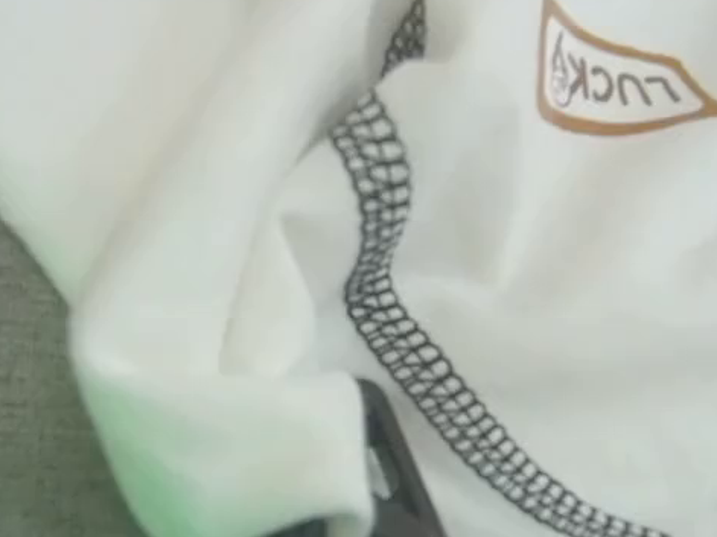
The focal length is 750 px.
Is the spot at pixel (693,280) nearer to the point the photo was taken from than the spot at pixel (420,332)? Return a boolean.
False
If I'm looking through this camera, how far away is the spot at pixel (376,152)? Use a full sentence.
The camera is separated from the spot at pixel (376,152) by 10.0 cm.
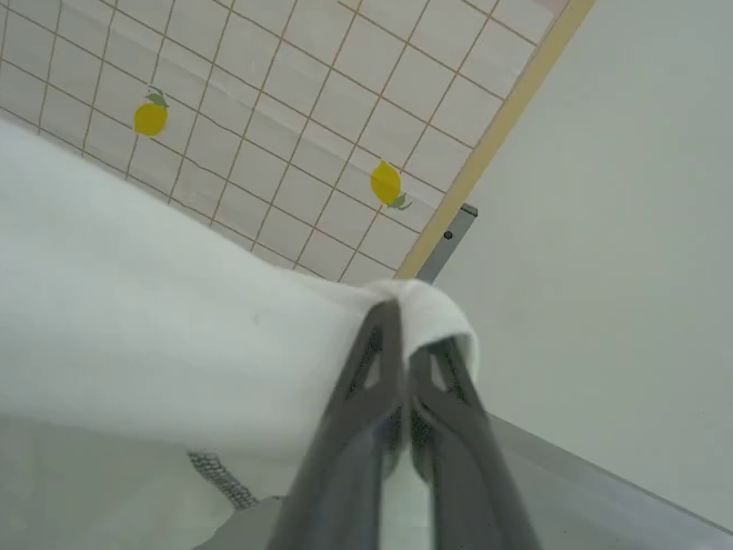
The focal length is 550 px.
If I'm looking through this camera, how far away is the spot at pixel (604,100)? Use a full sentence.
The camera is separated from the spot at pixel (604,100) by 61.7 cm.
